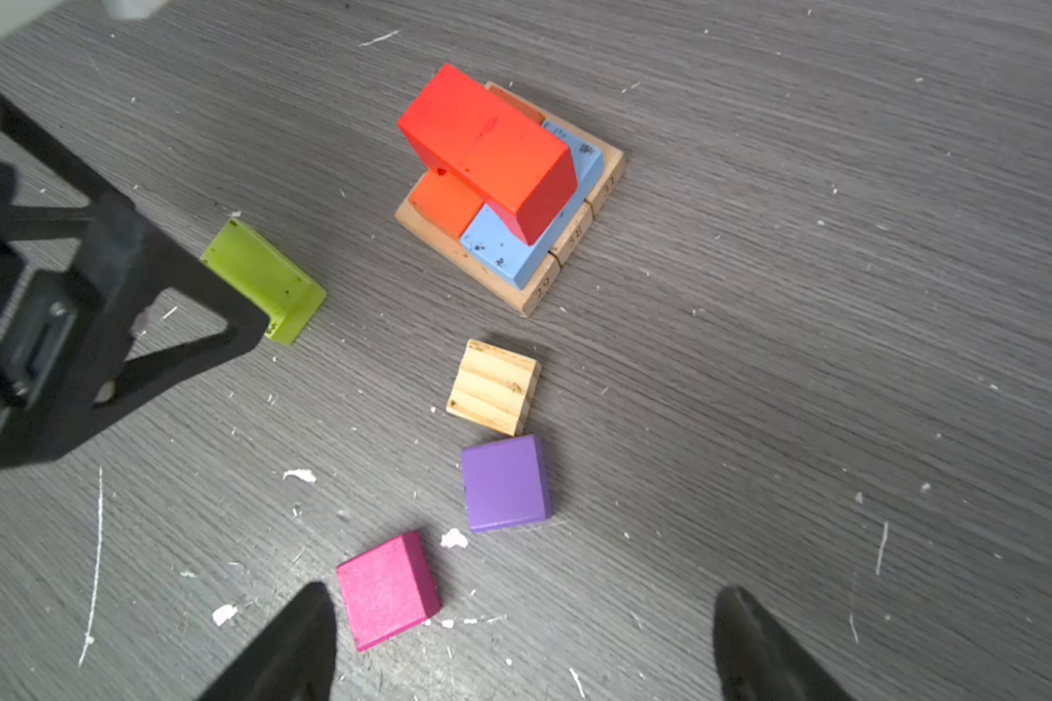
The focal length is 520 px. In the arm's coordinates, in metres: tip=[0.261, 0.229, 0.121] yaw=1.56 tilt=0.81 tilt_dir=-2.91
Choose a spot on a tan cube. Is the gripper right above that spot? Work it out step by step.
Tan cube: at (493, 387)
Going straight down, the gripper lands at: (595, 548)
Error right in the image ≈ -0.036 m
Error up in the image ≈ 0.056 m
Image right, in the arm's axes = (cos(yaw), sin(yaw)) = (cos(1.56), sin(1.56)) = (0.011, 1.000)
Image up, in the arm's axes = (-sin(yaw), cos(yaw)) = (-1.000, 0.011)
Move = error right · image right + error up · image up = -0.036 · (0.011, 1.000) + 0.056 · (-1.000, 0.011) = (-0.056, -0.035) m
New position = tip + move = (0.261, 0.229) + (-0.056, -0.035) = (0.205, 0.194) m
Length of the move = √((-0.056)² + (-0.035)²) = 0.066 m
Lined up (within 0.02 m)? 0.066 ≥ 0.02, so no
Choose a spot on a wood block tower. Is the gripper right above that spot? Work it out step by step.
Wood block tower: at (510, 184)
Going straight down, the gripper lands at: (595, 548)
Error right in the image ≈ -0.015 m
Error up in the image ≈ 0.111 m
Image right, in the arm's axes = (cos(yaw), sin(yaw)) = (cos(1.56), sin(1.56)) = (0.011, 1.000)
Image up, in the arm's axes = (-sin(yaw), cos(yaw)) = (-1.000, 0.011)
Move = error right · image right + error up · image up = -0.015 · (0.011, 1.000) + 0.111 · (-1.000, 0.011) = (-0.111, -0.014) m
New position = tip + move = (0.261, 0.229) + (-0.111, -0.014) = (0.150, 0.215) m
Length of the move = √((-0.111)² + (-0.014)²) = 0.112 m
Lined up (within 0.02 m)? 0.112 ≥ 0.02, so no
